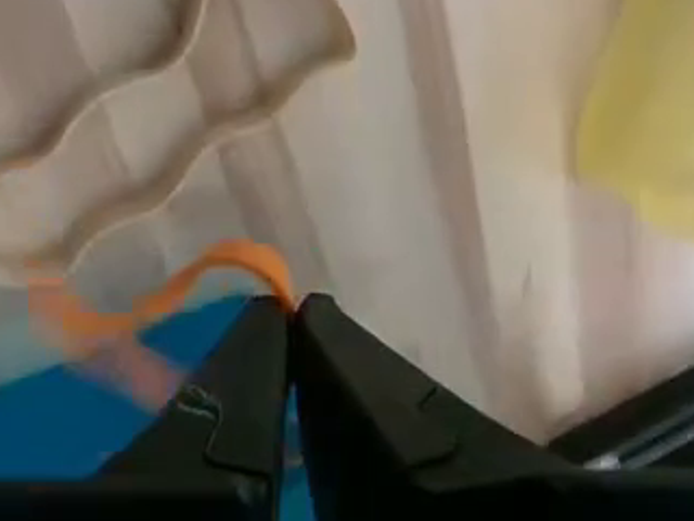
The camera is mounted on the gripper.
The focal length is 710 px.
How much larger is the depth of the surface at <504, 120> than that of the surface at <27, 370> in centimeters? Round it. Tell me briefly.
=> Close to 5 cm.
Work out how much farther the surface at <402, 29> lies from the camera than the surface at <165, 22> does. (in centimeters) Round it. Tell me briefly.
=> About 4 cm.
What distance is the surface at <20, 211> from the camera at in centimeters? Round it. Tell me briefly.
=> About 23 cm.
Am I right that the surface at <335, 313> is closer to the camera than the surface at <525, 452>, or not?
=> no
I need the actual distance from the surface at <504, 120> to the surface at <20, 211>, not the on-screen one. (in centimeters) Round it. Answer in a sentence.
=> I get 19 cm.
